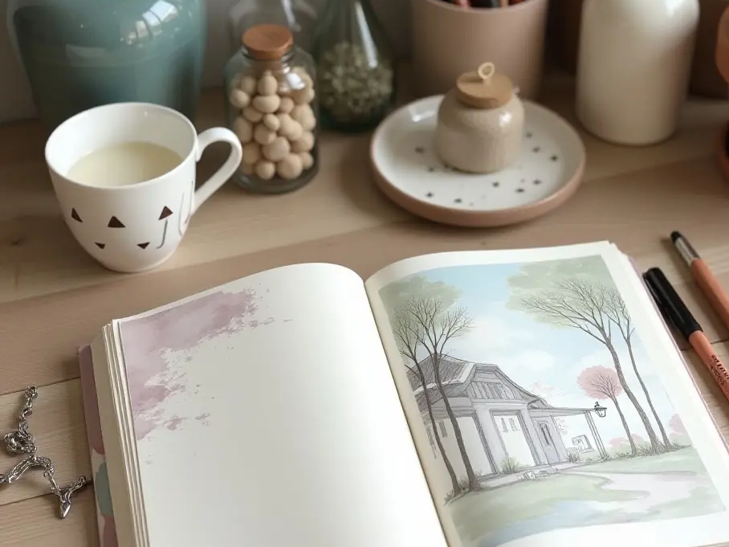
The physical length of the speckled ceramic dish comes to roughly 5.4 in.
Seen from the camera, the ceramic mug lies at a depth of 37.6 in.
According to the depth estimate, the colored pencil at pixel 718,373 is 35.3 in from the camera.
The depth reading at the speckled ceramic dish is 40.6 in.
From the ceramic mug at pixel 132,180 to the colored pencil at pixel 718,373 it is 14.4 in.
